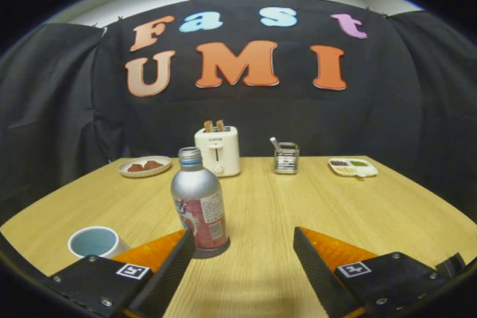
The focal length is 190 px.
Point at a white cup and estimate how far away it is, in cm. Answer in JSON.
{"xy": [95, 241], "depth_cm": 16.9}
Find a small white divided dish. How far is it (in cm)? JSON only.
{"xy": [353, 167], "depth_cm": 58.0}
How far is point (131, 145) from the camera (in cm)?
98.1
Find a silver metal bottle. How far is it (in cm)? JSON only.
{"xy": [199, 204], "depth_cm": 23.5}
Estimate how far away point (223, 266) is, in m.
0.24
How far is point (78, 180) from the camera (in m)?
0.57
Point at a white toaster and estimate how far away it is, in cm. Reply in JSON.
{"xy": [217, 150], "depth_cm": 62.1}
